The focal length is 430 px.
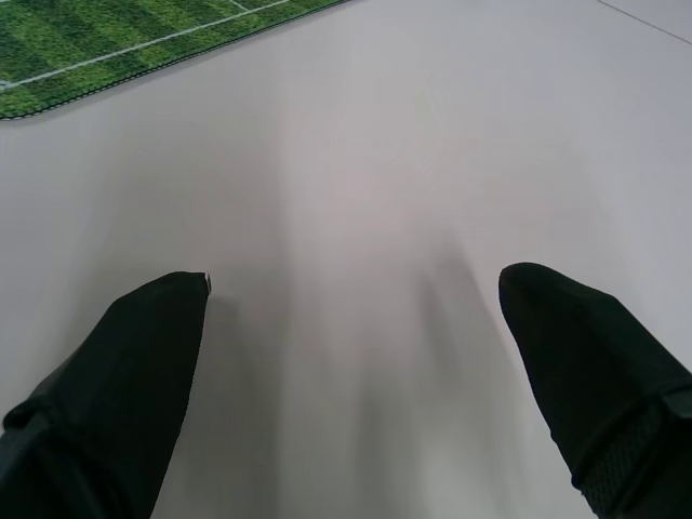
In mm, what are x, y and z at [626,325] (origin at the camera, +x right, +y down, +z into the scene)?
(45, 10, 66)

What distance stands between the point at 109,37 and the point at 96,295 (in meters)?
0.114

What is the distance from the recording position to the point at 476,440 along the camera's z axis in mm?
101

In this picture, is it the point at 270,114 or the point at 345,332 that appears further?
the point at 270,114

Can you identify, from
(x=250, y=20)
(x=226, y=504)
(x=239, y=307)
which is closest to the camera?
(x=226, y=504)

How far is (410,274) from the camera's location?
12.4cm

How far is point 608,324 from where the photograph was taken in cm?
6.6

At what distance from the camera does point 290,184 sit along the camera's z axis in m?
0.136

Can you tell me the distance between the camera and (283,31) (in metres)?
0.184

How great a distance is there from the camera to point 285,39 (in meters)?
0.181

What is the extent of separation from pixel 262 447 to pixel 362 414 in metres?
0.024

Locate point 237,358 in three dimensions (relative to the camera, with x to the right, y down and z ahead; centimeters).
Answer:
(-2.5, 2.4, 10.3)

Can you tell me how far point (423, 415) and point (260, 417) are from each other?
0.127 ft

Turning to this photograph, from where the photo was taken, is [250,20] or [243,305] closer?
[243,305]

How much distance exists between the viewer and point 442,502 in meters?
0.092

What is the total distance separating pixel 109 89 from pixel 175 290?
101 millimetres

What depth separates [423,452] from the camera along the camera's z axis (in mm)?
98

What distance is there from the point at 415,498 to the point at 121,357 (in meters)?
0.068

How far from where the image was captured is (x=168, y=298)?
0.079m

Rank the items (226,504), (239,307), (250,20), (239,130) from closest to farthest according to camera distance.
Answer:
(226,504), (239,307), (239,130), (250,20)

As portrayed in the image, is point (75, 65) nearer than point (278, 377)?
No

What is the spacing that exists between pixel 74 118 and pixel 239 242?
0.070 metres

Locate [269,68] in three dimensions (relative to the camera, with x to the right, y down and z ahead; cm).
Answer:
(-2.8, -7.5, 16.8)
